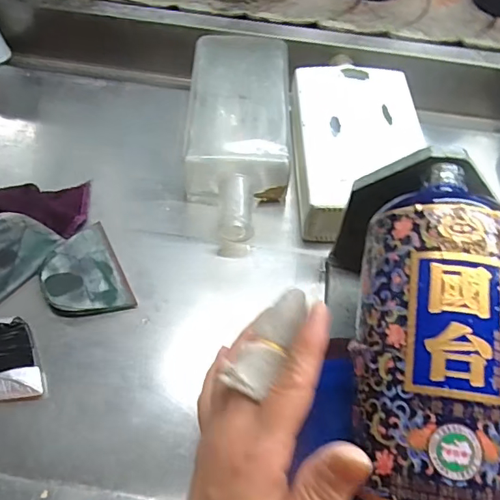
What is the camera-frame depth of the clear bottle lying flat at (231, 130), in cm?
44.1
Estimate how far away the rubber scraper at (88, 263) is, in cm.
37.7
